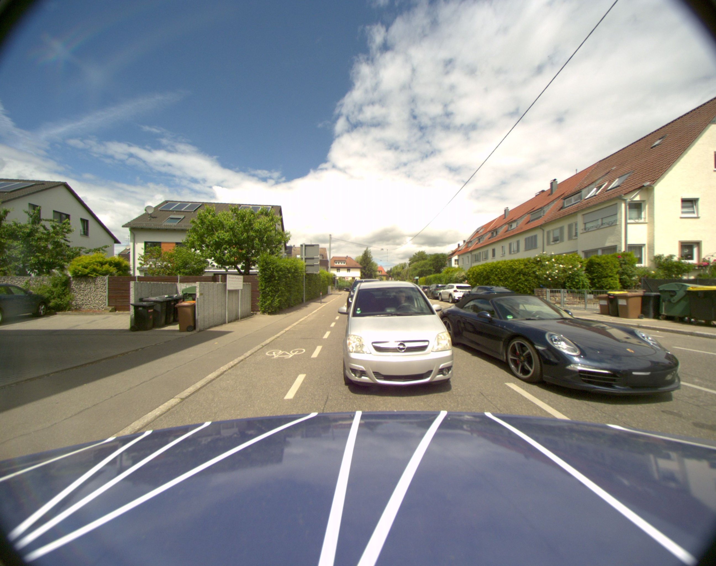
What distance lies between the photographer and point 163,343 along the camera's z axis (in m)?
7.18

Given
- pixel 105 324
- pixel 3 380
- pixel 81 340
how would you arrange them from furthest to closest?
pixel 105 324, pixel 81 340, pixel 3 380

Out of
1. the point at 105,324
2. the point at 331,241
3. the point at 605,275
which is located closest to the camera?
the point at 105,324

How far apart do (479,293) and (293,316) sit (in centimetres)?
1171

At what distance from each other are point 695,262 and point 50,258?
41363 mm

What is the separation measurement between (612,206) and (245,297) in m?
24.6

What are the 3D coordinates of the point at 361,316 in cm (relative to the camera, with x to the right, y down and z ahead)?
(4, 66, 542)

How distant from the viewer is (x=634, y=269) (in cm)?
1550

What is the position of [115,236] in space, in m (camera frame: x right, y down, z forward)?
(-27.12, -5.48, 27.94)

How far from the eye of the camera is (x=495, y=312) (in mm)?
4839

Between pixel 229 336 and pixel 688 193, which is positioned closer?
pixel 229 336

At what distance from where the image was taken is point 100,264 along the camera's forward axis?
43.5 feet

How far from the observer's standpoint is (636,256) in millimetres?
16367

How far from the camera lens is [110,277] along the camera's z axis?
13373 mm

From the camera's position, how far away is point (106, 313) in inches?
491

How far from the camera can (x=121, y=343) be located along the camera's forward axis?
7.05 m

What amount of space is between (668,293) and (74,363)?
59.9 ft

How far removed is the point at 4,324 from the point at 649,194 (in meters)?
35.0

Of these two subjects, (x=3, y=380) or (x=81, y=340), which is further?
(x=81, y=340)

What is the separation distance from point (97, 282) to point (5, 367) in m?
10.2

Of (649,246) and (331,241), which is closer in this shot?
(649,246)

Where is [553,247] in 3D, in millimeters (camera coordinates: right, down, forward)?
(19659, -3860, 25497)

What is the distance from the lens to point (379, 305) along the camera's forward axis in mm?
6279
